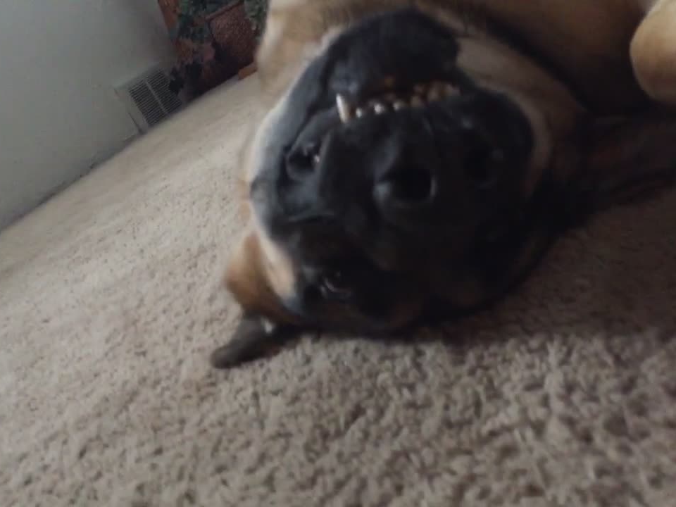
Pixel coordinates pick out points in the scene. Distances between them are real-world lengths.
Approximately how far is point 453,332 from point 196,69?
3285 mm

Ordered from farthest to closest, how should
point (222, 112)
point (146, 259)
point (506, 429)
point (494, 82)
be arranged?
point (222, 112) > point (146, 259) > point (494, 82) > point (506, 429)

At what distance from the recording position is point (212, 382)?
41.5 inches

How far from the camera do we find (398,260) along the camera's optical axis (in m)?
0.86

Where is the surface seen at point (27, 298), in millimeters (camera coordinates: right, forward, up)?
(-716, 1831, -103)

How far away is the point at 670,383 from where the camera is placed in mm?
740

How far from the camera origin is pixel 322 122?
93 centimetres

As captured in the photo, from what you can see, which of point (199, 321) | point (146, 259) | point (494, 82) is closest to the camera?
point (494, 82)

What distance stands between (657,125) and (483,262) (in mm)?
288

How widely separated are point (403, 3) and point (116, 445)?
0.70 meters

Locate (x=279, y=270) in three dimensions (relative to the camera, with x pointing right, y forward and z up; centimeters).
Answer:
(-8, 103, -2)

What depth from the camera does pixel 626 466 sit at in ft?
2.23

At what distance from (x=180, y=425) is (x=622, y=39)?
0.76 meters

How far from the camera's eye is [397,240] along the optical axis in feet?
2.75

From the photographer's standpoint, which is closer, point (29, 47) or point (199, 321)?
point (199, 321)

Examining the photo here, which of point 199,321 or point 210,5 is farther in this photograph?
point 210,5

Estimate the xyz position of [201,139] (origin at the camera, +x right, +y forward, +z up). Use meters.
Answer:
(-0.45, 2.60, 0.37)

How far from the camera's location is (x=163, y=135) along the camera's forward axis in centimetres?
331

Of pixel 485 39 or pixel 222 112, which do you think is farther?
pixel 222 112

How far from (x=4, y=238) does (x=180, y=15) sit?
5.06 ft

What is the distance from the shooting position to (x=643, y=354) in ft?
2.56

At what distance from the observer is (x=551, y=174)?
951 millimetres

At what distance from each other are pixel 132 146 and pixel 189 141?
2.94 feet
